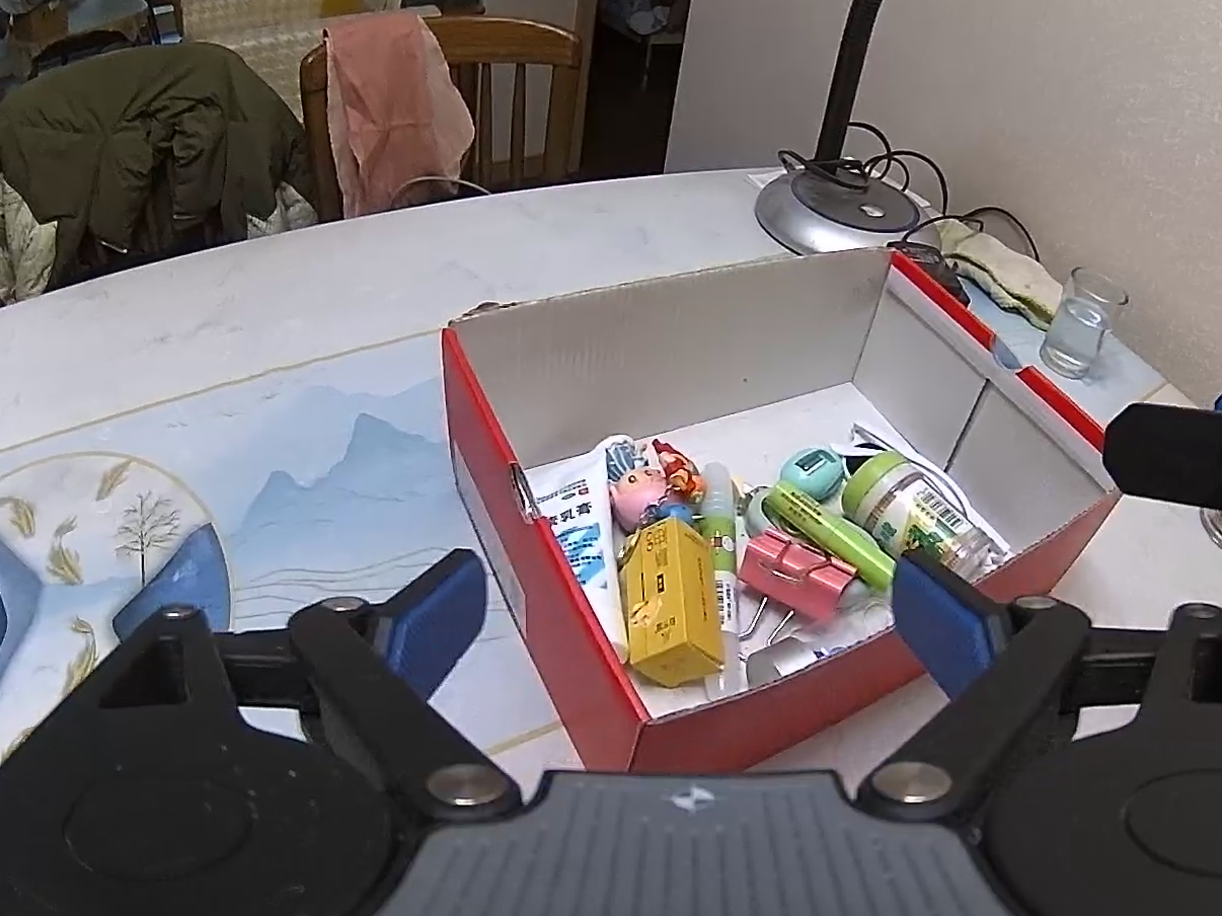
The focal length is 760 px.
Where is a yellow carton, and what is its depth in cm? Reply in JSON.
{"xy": [669, 606], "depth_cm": 32.5}
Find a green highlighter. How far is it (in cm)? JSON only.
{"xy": [824, 529], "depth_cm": 38.3}
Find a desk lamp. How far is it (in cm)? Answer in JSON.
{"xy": [839, 210], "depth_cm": 68.3}
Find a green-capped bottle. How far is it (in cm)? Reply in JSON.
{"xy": [910, 504], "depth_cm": 38.8}
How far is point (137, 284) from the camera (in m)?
0.497
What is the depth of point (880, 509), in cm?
39.4
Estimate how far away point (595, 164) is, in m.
2.526
